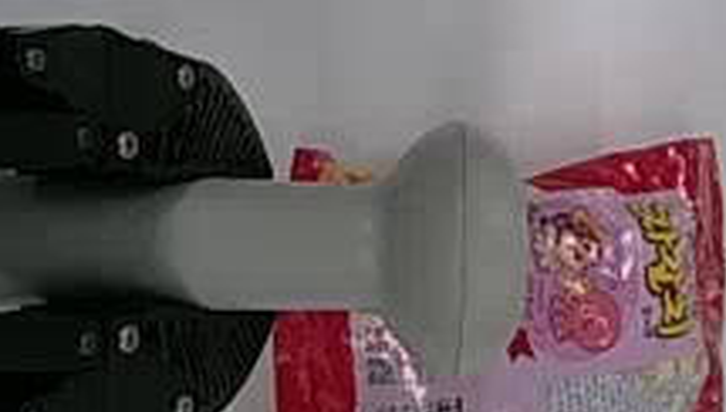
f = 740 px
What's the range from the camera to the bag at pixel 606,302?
30.3 cm
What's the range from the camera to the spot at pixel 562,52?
40.1 cm
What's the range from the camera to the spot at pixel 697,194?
34.9 cm
